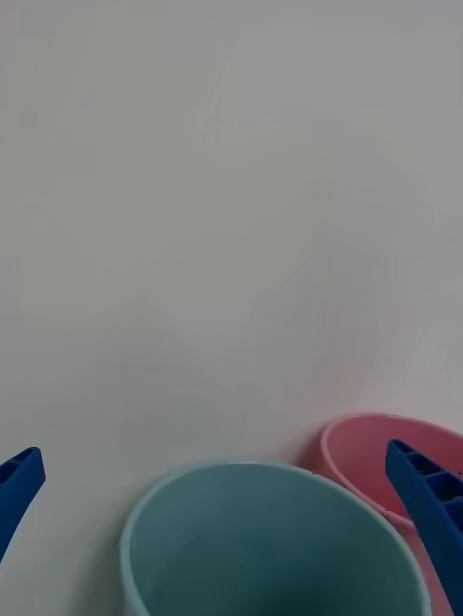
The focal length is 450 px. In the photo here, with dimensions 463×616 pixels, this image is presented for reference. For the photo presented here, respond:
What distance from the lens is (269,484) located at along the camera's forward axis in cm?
31.9

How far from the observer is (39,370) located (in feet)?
0.73

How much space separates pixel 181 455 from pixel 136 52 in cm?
23.7

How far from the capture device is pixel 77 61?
0.20 m

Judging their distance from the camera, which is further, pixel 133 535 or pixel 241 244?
pixel 241 244

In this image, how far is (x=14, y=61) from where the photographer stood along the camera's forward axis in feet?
0.61

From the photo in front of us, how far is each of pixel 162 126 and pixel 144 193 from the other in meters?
0.04

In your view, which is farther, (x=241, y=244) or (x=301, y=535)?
(x=301, y=535)

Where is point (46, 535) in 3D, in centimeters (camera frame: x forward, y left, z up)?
(25.1, 10.8, -13.2)

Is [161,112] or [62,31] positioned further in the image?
[161,112]

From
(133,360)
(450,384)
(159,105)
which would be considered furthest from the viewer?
(450,384)

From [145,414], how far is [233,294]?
0.306ft

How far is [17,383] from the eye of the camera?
218mm

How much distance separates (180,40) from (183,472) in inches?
9.92

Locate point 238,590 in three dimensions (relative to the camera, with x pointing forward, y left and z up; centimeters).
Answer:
(32.6, -0.5, -21.3)

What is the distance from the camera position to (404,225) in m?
0.38

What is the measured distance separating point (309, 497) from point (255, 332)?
12.4 centimetres

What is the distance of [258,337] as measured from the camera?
314mm

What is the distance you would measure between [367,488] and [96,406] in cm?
29.6

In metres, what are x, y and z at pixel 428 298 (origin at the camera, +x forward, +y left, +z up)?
(0.445, -0.193, 0.009)

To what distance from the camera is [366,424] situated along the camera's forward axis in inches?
16.55

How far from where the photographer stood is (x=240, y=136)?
0.26 meters

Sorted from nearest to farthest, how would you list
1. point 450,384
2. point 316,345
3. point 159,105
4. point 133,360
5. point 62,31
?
point 62,31 → point 159,105 → point 133,360 → point 316,345 → point 450,384
